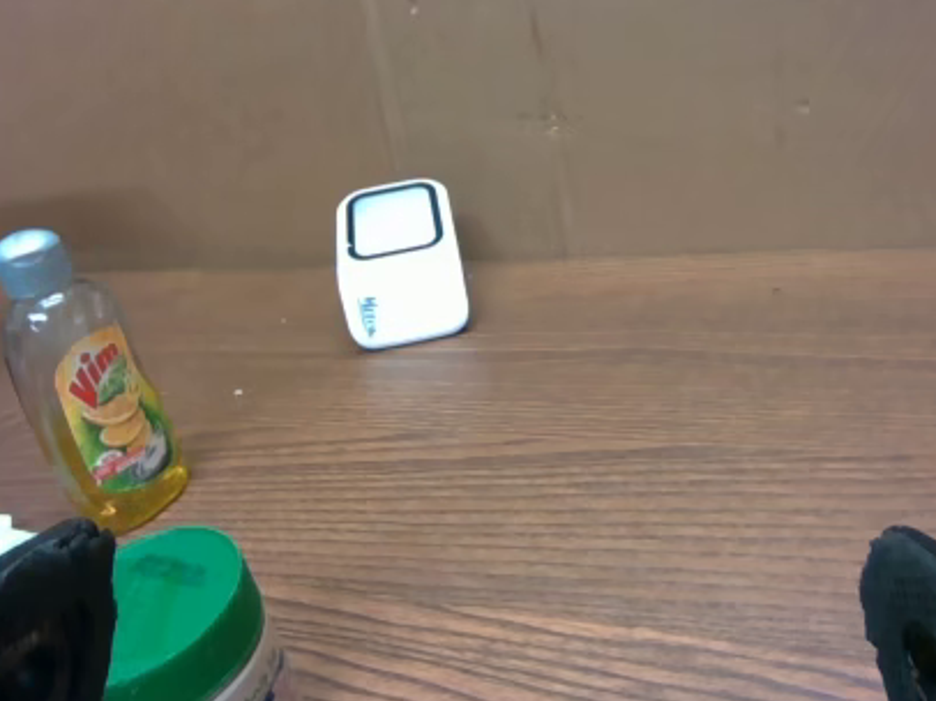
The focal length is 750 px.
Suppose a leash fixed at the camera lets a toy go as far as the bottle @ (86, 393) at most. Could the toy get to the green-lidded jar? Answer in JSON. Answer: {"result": "yes"}
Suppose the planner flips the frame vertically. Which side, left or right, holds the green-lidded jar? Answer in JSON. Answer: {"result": "left"}
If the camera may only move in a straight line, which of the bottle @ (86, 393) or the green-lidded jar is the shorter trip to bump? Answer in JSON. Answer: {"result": "the green-lidded jar"}
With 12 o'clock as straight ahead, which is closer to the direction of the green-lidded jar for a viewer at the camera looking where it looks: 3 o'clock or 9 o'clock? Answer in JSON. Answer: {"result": "9 o'clock"}
